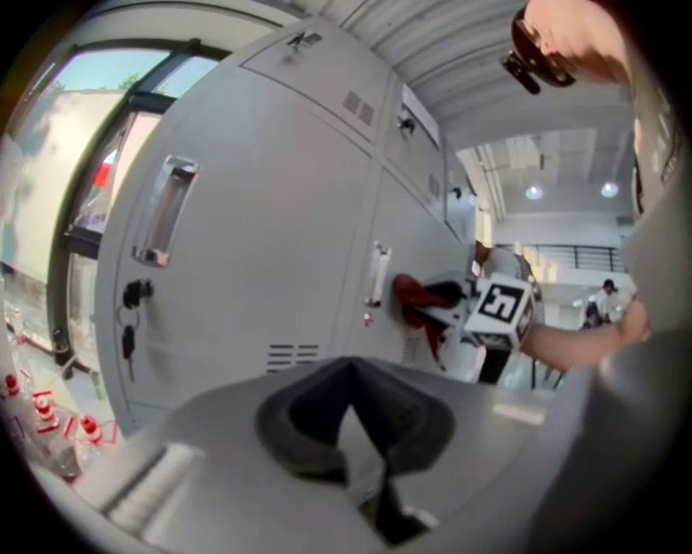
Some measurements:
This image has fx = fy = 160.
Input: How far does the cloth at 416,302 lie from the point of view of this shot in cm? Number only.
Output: 26.7
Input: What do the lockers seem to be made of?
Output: They seem to be made of painted metal.
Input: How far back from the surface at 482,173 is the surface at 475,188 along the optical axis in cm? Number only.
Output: 55.0
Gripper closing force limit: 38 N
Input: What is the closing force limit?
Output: 38 N
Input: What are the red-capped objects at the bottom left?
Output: They look like clear plastic bottles with red caps.
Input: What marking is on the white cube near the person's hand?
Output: A black and white square marker
